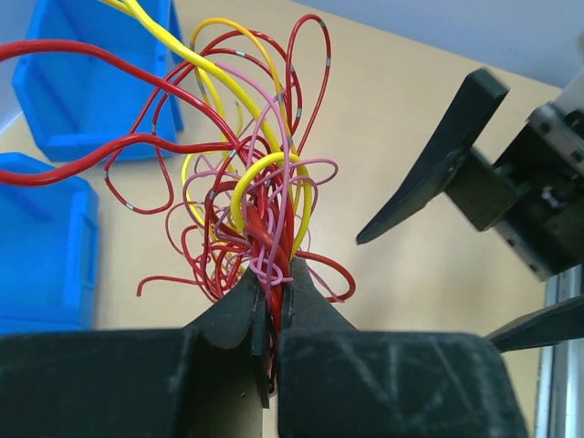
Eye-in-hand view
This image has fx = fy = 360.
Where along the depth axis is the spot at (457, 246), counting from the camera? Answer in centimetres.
43.4 centimetres.
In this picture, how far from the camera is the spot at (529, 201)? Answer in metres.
0.213 metres.
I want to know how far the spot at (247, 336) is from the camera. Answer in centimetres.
7.1 centimetres.
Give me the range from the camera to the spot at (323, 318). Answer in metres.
0.082 metres.
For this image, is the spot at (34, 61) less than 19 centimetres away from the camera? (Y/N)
N.
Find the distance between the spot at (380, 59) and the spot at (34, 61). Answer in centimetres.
47.3 centimetres.
